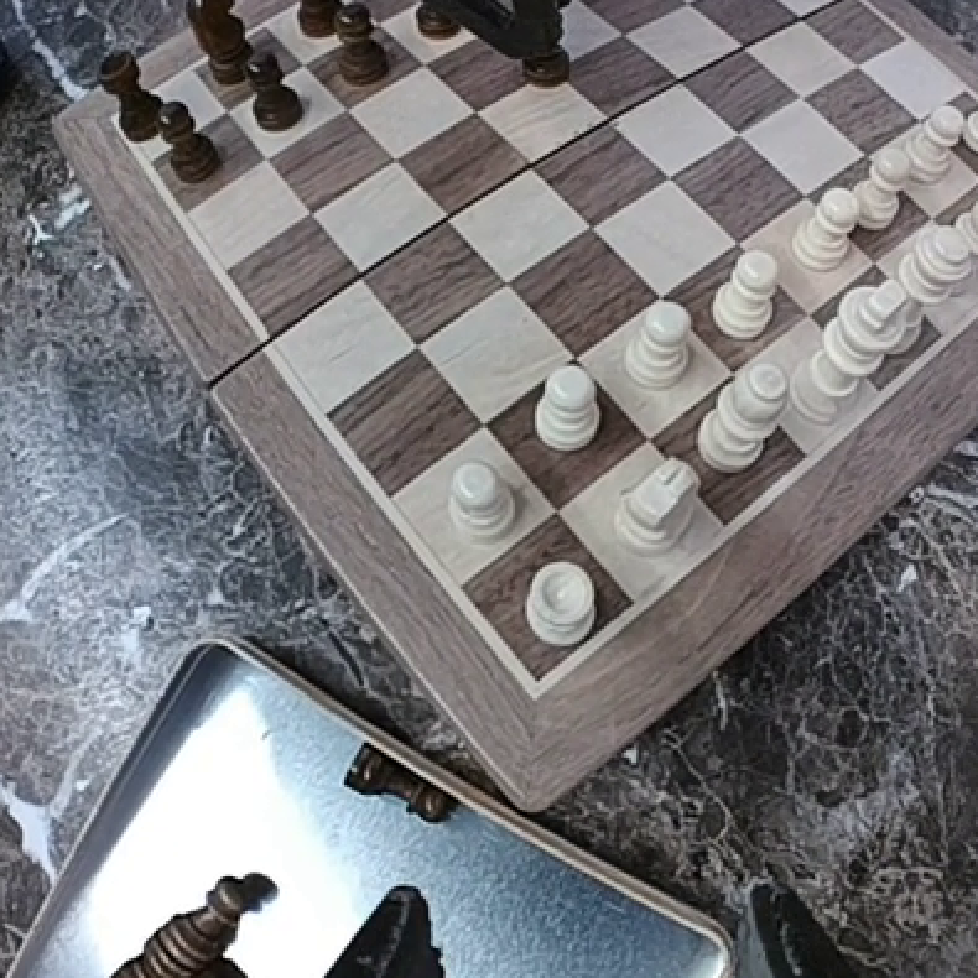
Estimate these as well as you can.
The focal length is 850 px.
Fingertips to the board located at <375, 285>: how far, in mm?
185 mm
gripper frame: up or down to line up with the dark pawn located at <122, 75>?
up
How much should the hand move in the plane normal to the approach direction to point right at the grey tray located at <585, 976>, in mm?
1 mm to the left, 115 mm down
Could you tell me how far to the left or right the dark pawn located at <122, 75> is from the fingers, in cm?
14.7 cm to the left
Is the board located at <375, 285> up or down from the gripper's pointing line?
up
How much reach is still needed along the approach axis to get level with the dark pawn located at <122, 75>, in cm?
19.1 cm
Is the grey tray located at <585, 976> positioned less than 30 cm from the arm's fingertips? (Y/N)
Y
